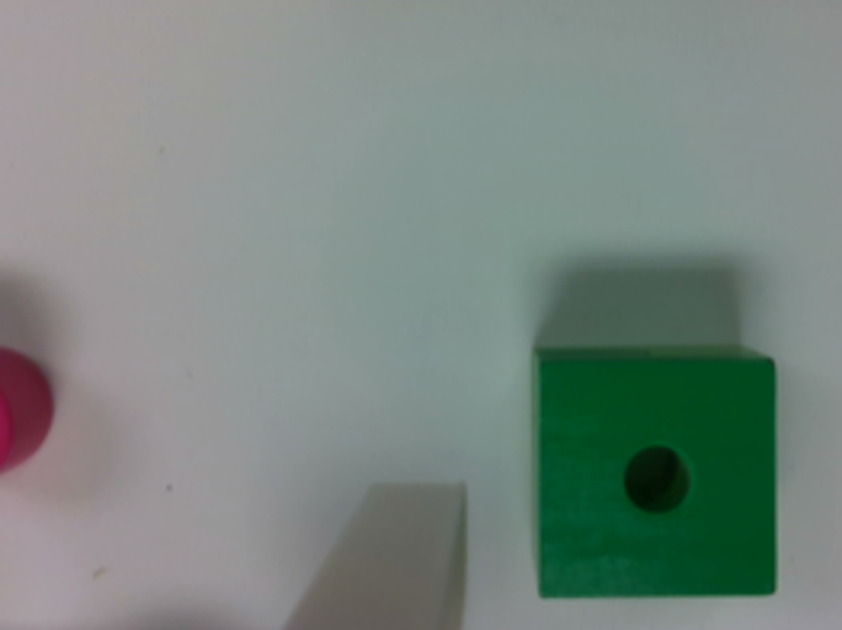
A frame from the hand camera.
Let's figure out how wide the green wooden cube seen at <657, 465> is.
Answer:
0.059 m
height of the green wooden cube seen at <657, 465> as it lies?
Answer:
0.030 m
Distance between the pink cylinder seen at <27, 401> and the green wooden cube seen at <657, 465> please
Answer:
0.167 m
